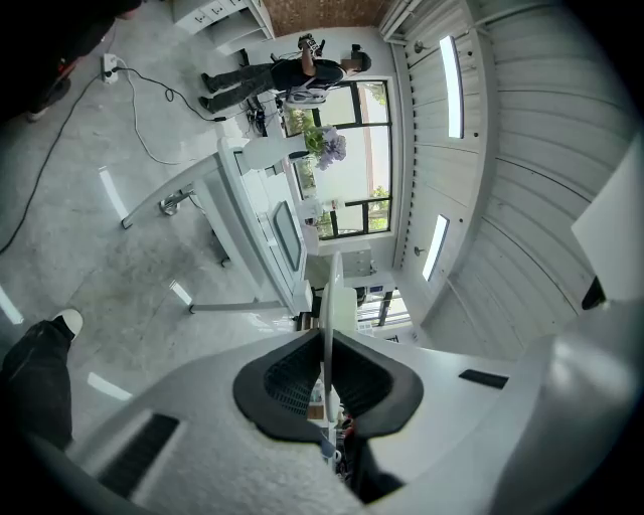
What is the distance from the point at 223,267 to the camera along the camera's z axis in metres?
1.274

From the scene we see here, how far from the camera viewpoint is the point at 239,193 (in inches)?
15.64

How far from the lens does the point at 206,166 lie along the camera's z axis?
35.8 centimetres

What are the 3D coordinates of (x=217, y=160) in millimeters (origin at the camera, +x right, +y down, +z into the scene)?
(-304, -278, 352)

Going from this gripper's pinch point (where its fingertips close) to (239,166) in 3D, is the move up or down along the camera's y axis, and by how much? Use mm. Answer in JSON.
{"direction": "up", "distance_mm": 326}

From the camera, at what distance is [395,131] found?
242.2cm

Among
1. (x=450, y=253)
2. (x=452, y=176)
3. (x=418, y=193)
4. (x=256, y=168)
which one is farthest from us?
(x=418, y=193)

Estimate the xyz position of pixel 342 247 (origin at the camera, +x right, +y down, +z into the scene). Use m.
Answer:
(0.527, -0.185, 3.822)

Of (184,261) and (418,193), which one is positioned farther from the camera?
(418,193)

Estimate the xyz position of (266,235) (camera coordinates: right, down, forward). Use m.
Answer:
(-0.208, -0.072, 0.547)

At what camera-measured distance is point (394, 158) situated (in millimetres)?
2844

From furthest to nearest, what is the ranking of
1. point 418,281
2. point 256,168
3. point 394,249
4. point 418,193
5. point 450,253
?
point 394,249, point 418,281, point 418,193, point 450,253, point 256,168

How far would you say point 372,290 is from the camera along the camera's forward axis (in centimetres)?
514.7

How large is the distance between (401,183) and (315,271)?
9.414 feet

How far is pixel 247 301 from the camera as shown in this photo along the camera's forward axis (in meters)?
1.549

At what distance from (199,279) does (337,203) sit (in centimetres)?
270.2

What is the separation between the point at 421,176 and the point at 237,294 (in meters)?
3.646

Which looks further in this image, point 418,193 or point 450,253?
point 418,193

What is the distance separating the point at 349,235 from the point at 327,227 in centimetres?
67.0

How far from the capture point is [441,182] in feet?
6.548

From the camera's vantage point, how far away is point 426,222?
107.59 inches

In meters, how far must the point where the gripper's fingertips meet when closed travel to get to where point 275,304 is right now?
0.742

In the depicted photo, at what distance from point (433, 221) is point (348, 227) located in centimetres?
212.4

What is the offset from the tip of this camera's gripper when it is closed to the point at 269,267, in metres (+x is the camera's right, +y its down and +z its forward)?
(-0.208, -0.008, 0.450)

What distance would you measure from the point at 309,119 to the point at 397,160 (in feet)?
6.670

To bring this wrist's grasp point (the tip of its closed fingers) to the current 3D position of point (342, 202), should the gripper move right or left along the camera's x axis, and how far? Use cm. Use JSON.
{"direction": "right", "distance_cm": 42.4}

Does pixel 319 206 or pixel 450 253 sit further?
pixel 319 206
